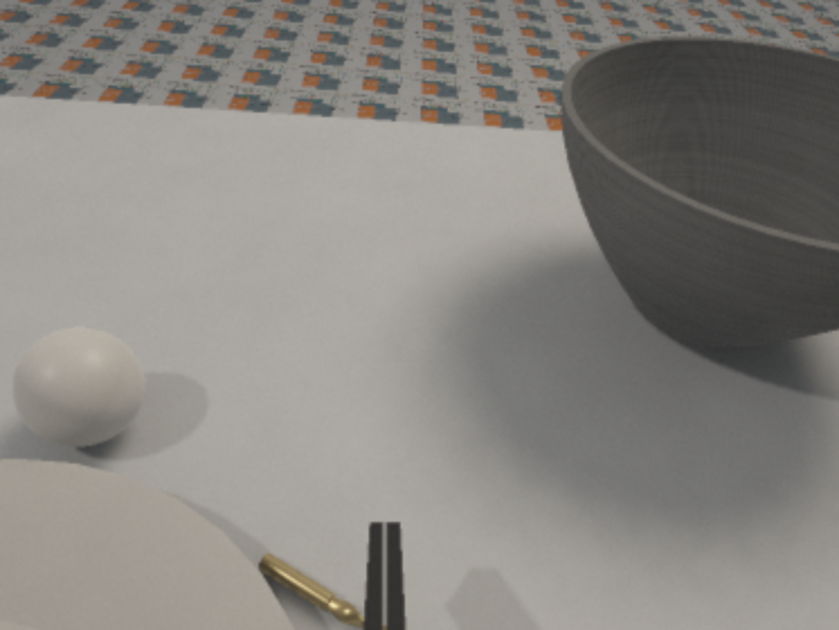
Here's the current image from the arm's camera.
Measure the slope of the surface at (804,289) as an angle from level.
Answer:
approx. 68 degrees
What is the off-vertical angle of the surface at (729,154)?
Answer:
approx. 32 degrees
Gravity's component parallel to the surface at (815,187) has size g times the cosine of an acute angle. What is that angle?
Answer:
approx. 32 degrees
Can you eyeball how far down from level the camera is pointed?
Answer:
approx. 42 degrees
